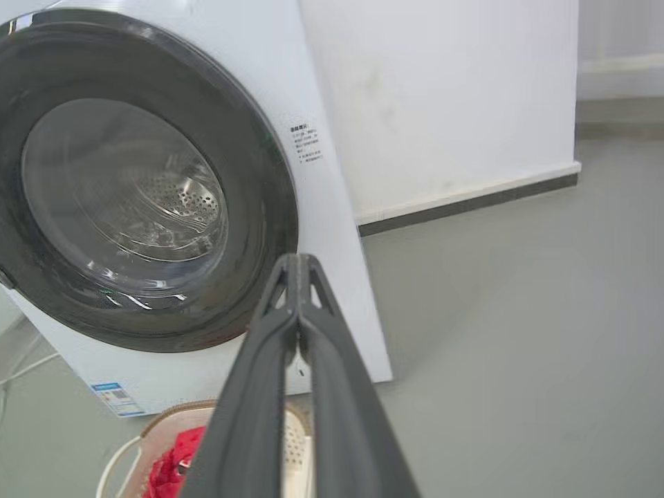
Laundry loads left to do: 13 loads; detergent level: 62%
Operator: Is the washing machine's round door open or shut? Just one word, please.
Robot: Shut
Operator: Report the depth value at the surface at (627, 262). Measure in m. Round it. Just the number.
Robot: 0.81
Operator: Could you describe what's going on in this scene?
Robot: A white front-loading washing machine with a big dark round door stands on a plain grey floor beside a white wall. In front of it is a light-coloured basket with something red inside. Dark gripper fingers reach in from the bottom of the view.
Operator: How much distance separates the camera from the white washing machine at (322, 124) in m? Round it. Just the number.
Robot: 0.41
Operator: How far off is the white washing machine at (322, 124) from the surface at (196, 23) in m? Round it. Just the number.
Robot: 0.17
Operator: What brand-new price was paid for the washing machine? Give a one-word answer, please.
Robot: Unknown
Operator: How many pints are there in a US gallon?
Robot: 8 pints
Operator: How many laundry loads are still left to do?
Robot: 13 loads
